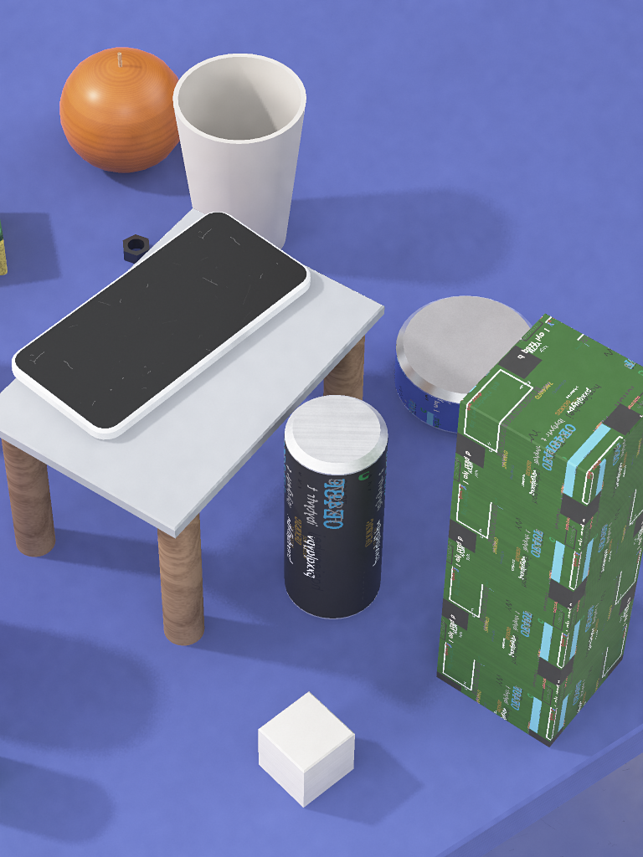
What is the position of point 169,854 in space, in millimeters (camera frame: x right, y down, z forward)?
(-77, 216, 1228)

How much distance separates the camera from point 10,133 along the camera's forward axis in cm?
156.8

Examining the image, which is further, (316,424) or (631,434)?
(316,424)

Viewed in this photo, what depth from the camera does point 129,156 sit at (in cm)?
150.6

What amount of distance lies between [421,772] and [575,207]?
432 mm

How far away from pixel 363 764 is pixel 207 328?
24.5cm

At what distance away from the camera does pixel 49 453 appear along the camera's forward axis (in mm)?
1244

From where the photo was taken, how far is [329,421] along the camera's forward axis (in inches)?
48.77

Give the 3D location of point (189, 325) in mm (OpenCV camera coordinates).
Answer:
(-70, -55, 1291)

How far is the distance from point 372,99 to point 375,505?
423 millimetres

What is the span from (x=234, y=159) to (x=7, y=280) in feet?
0.568

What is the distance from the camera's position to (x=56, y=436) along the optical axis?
1.251m

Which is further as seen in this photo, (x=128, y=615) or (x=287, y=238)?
(x=287, y=238)

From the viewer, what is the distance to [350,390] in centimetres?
133.9

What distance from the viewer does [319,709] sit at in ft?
4.080

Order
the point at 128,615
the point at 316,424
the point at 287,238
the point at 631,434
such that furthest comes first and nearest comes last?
1. the point at 287,238
2. the point at 128,615
3. the point at 316,424
4. the point at 631,434

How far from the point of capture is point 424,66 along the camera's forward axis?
1615mm
